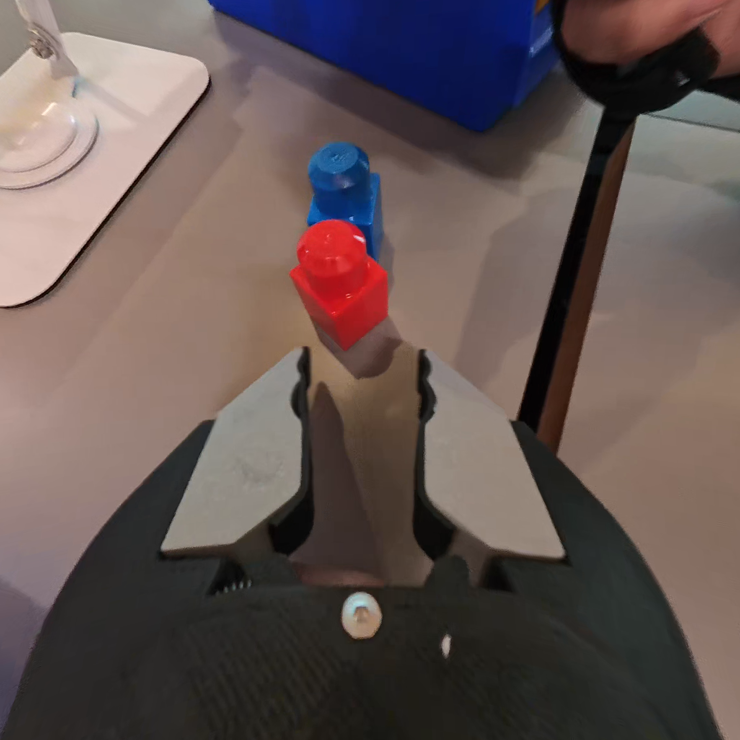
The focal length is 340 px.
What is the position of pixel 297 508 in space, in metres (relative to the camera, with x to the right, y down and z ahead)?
(-0.015, 0.029, 0.069)

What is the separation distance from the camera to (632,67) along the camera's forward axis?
0.122m

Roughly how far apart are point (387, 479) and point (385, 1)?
257 mm

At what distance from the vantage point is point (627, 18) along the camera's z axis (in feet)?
0.352

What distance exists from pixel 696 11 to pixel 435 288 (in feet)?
0.389

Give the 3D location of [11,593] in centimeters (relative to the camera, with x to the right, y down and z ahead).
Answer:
(-16.0, 10.0, 14.5)

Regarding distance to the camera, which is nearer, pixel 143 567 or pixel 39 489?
pixel 143 567

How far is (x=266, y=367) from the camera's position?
0.579 feet

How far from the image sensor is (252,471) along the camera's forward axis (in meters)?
0.076

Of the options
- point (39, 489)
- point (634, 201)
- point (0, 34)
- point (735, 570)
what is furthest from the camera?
point (0, 34)

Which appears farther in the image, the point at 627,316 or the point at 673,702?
the point at 627,316

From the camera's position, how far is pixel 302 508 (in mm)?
71

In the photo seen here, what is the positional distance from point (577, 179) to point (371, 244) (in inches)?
5.48

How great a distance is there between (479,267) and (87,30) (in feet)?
1.268

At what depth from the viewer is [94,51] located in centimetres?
27.2

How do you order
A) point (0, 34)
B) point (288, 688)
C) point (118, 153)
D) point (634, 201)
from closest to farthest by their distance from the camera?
point (288, 688)
point (634, 201)
point (118, 153)
point (0, 34)

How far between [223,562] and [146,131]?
297 millimetres

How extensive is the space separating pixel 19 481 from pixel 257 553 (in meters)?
0.182

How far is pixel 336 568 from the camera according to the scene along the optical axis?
142 millimetres

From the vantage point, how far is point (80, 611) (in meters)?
0.052

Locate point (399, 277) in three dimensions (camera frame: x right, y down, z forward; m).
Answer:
(0.016, -0.051, 0.190)

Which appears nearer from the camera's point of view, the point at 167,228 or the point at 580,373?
the point at 580,373

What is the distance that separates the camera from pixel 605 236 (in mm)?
195
